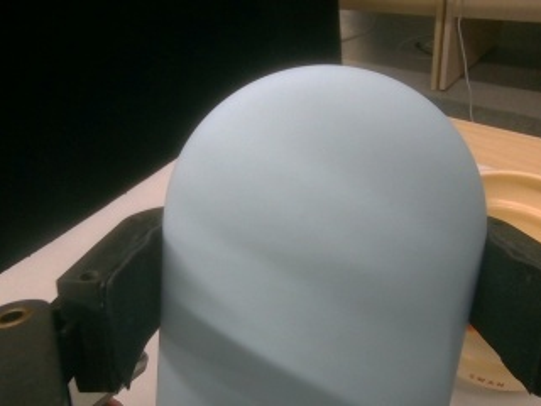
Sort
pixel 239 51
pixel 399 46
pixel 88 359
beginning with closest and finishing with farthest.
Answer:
pixel 88 359 < pixel 239 51 < pixel 399 46

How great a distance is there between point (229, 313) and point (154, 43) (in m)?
1.166

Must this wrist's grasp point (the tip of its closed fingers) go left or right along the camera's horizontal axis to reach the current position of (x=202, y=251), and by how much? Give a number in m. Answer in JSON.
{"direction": "left", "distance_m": 0.025}

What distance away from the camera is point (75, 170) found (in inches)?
39.55

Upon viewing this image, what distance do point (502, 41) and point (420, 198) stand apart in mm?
2500

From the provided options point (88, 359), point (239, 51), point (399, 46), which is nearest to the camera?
point (88, 359)

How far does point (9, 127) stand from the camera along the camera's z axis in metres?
0.831

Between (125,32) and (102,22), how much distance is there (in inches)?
2.70

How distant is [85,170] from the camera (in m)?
1.028

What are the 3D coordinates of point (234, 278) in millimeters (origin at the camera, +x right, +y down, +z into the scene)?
(-8, 16, 78)

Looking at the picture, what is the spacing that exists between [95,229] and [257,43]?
44.05 inches

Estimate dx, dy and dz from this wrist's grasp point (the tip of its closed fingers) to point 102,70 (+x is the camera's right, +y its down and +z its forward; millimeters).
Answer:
(-459, -361, 869)

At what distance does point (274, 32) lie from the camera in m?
1.378

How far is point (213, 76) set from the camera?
1271 mm

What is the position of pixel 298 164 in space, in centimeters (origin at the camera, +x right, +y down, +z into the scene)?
(0.6, -0.8, 7.4)

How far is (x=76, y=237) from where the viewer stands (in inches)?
16.39

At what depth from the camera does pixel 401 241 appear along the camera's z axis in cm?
7.5

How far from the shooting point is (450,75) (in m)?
1.737

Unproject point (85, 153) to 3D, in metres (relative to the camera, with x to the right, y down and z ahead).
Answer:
(-0.508, -0.137, 1.012)

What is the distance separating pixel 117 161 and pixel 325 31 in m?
0.831

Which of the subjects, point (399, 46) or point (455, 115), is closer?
point (455, 115)

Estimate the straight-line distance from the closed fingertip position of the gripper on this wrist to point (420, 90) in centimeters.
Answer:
193.3

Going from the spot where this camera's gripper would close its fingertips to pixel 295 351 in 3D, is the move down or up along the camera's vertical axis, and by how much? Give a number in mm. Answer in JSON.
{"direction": "down", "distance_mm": 25}

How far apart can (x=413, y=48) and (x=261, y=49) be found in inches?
48.68

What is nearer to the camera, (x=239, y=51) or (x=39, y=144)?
(x=39, y=144)

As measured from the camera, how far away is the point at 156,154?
46.60 inches

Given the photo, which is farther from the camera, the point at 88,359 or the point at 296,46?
the point at 296,46
